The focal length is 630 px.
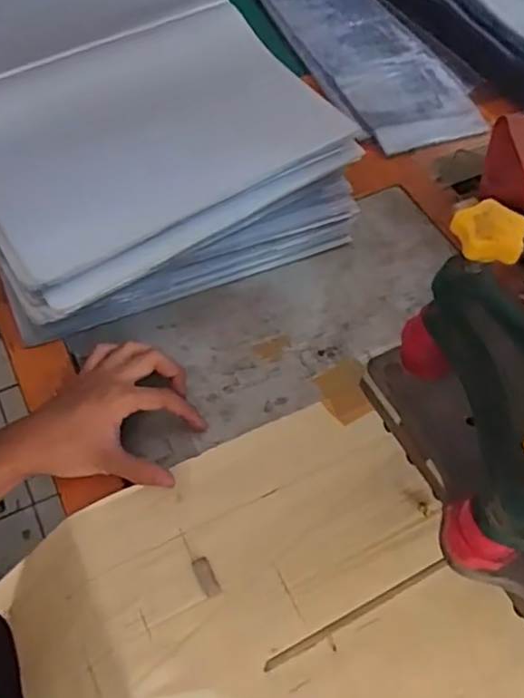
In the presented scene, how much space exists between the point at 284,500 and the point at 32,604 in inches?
8.34

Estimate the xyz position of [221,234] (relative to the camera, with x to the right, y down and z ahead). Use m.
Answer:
(-0.037, -0.106, 0.579)

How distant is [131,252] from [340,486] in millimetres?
259

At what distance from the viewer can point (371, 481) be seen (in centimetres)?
50.0

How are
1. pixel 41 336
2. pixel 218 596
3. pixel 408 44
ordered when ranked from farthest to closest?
pixel 408 44, pixel 41 336, pixel 218 596

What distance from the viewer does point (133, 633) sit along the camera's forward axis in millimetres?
431

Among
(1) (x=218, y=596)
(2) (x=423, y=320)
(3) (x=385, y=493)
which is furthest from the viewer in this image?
(3) (x=385, y=493)

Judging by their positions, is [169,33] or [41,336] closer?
[41,336]

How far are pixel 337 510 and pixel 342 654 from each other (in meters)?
0.102

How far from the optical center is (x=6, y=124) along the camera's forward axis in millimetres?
595

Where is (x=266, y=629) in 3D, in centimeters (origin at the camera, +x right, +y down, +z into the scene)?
(0.3, 19.7, 43.8)

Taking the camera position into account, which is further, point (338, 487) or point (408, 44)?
point (408, 44)

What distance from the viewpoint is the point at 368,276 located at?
2.058 feet

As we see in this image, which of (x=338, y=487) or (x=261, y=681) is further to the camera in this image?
(x=338, y=487)

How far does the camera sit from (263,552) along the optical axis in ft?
1.538

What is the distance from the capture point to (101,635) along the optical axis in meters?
0.436

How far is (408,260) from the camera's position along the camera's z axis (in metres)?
0.649

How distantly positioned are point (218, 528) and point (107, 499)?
0.292 ft

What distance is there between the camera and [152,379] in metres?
0.518

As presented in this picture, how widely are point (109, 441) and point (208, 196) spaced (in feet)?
0.756

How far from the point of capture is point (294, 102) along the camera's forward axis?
0.601 metres

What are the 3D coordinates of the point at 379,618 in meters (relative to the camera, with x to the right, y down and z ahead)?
(0.083, 0.191, 0.442)

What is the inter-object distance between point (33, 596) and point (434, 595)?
1.000 ft
